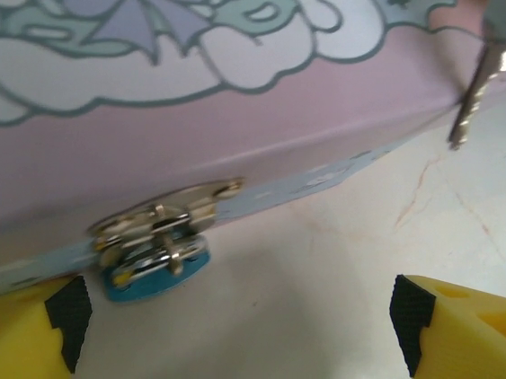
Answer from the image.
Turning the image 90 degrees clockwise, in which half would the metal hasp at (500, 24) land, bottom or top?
Bottom.
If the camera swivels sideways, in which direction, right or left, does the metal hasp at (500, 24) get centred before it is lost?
Right.
